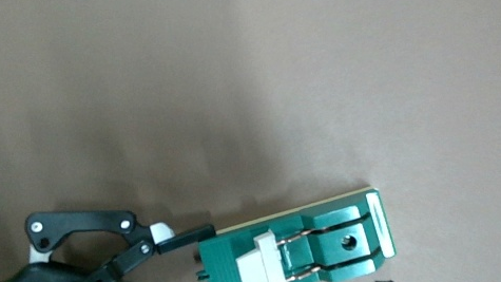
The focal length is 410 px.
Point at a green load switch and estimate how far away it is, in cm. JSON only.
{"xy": [336, 239], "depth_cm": 23.4}
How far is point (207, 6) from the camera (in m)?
0.286
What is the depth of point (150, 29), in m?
0.286
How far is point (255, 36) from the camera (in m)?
0.285
